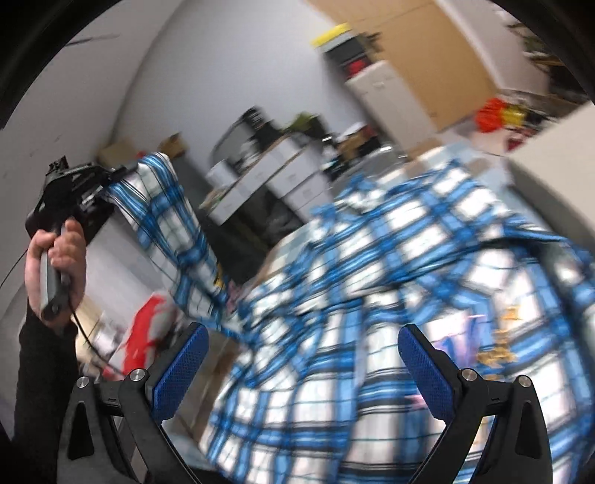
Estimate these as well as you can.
What's the z-distance of point 346,72 from the camera? No need to be exact.
108 cm
Tell me if point 241,83 is beyond 360 cm from the camera.
no
From the camera's point of view, which is nearer: point 270,133 or point 385,362?
point 385,362
Report the depth value at point 433,377. No need to be exact.
7 cm
Taking depth into account, what's the distance between point 433,377 and point 143,121? No need to be exact.
283 cm
distance from camera to point 143,121? No need to be exact.
170 cm
Find the distance between point 382,403 and the camera. No need to be exact.
16 cm
Please estimate how far point 385,362 lies from point 241,83. No need to be exact.
204 cm
